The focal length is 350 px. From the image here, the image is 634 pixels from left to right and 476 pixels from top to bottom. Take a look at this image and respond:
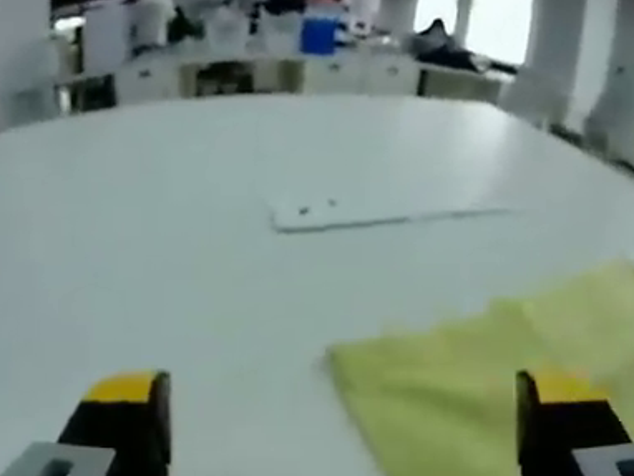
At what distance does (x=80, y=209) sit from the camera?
35.5cm

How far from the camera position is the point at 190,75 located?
2.086 meters

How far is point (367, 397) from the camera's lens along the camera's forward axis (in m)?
0.177

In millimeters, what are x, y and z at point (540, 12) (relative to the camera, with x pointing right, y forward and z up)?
(2692, 3017, 2775)

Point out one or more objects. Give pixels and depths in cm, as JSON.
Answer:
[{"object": "thin white template", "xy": [377, 206], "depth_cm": 37.7}, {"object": "yellow-green garment", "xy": [490, 375], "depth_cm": 18.3}, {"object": "broad white desk", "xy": [47, 269], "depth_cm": 25.8}]

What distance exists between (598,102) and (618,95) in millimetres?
364

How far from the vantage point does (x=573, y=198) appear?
17.20 inches

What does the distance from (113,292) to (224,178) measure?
0.230 meters

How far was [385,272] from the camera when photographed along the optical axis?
279 millimetres

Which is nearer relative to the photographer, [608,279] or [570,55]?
[608,279]

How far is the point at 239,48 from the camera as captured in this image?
6.169 ft

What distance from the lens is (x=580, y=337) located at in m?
0.201

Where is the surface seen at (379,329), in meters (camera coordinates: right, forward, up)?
(0.041, 0.226, -0.060)

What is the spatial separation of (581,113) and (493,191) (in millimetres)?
3969

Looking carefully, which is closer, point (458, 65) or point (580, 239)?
point (580, 239)

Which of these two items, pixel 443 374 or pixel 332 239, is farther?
pixel 332 239

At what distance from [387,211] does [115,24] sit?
2.188 meters

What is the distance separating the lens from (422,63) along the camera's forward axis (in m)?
2.163
